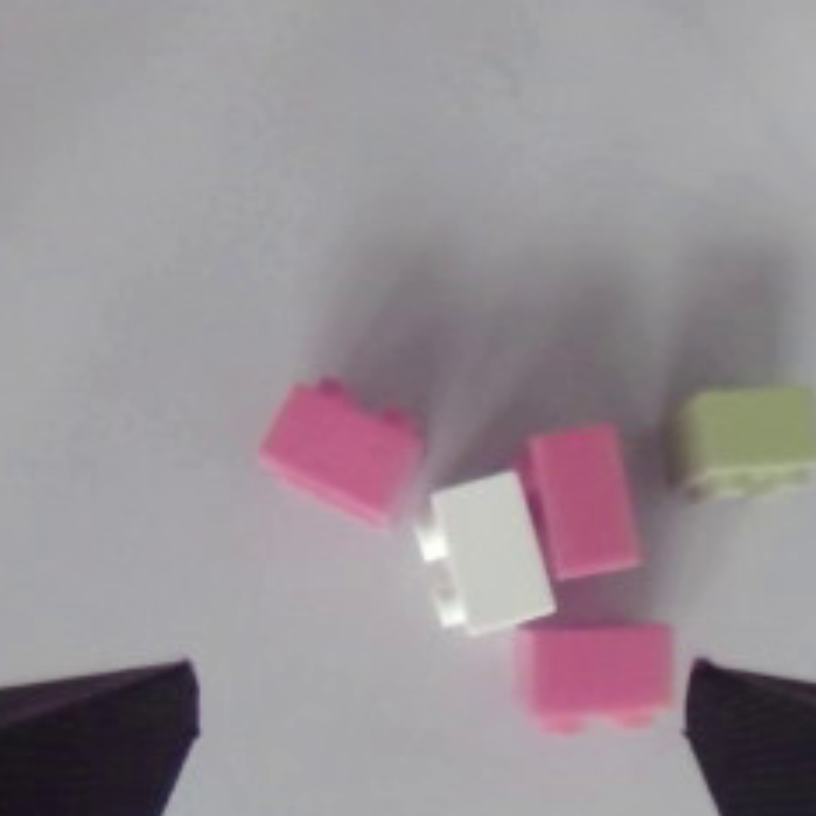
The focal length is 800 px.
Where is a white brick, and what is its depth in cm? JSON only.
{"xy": [492, 548], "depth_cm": 17.0}
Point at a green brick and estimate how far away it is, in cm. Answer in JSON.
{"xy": [751, 436], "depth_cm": 17.6}
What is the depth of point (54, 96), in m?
0.220
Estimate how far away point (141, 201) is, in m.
0.214
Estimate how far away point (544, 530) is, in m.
0.172
